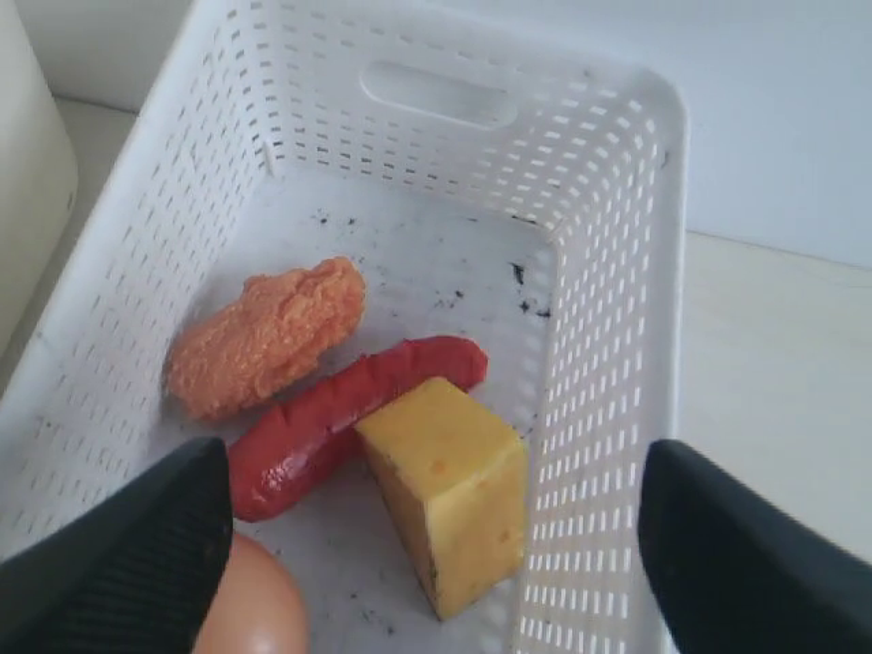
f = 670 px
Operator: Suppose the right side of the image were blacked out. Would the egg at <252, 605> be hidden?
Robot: No
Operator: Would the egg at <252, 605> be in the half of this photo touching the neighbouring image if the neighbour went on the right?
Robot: No
